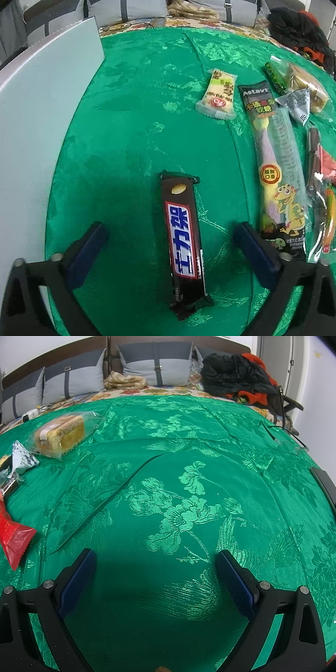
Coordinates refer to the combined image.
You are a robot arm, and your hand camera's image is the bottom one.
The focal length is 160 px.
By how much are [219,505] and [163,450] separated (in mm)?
107

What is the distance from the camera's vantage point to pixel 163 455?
0.200 meters

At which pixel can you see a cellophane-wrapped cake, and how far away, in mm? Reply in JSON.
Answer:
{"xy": [63, 434], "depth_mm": 180}

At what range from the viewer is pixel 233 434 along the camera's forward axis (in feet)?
0.881

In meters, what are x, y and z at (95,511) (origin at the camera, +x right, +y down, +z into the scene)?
(-0.068, 0.007, 0.140)

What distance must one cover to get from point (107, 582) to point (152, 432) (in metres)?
0.226

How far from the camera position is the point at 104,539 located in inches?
4.84

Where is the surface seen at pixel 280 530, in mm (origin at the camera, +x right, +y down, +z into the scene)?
(119, 27, 136)

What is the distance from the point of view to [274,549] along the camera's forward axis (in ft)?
0.404

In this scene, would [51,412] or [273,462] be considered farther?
[51,412]

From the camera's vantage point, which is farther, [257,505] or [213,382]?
[213,382]

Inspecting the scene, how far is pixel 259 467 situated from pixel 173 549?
17.6 centimetres

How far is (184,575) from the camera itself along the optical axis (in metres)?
0.108

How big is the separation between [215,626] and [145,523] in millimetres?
102

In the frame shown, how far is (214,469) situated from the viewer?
0.189 m

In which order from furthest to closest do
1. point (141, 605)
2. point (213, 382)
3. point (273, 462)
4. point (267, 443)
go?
point (213, 382) > point (267, 443) > point (273, 462) > point (141, 605)

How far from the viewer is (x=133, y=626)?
82mm

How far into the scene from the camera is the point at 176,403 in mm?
381
